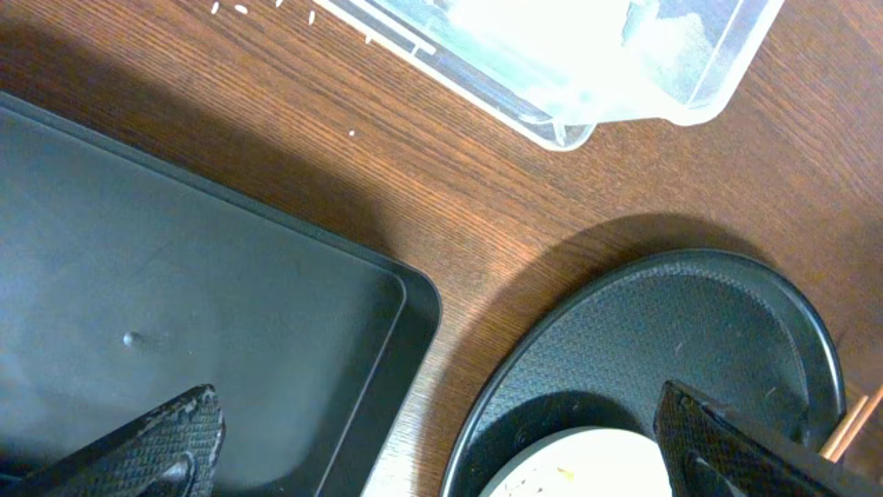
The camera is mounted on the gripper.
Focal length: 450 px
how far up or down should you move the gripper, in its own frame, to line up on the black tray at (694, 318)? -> Down by 122 mm
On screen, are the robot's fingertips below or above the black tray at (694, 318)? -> Below
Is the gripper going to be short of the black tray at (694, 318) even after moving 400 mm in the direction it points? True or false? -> False
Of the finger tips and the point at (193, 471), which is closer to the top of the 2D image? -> The finger tips
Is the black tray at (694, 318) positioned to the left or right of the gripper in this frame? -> Right
